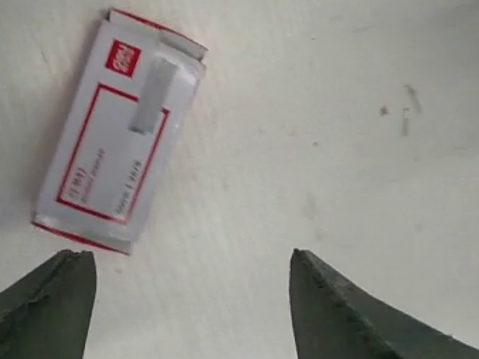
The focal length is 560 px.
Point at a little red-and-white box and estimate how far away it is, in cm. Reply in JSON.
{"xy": [145, 70], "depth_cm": 18.6}
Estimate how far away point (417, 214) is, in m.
0.259
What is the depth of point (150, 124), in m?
0.190
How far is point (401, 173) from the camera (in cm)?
25.0
